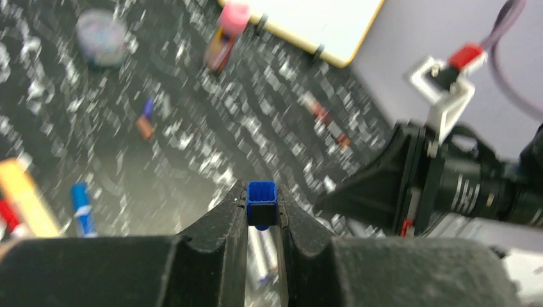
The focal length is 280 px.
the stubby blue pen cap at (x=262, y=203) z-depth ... 12 cm
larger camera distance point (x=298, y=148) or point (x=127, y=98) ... point (x=298, y=148)
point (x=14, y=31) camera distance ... 38 cm
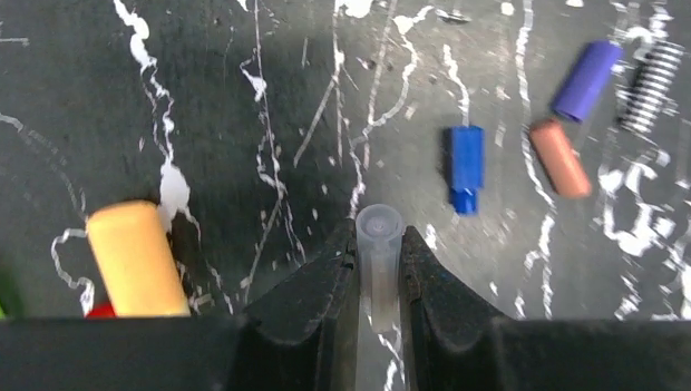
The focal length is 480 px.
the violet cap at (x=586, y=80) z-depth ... 17 cm
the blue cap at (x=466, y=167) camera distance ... 17 cm
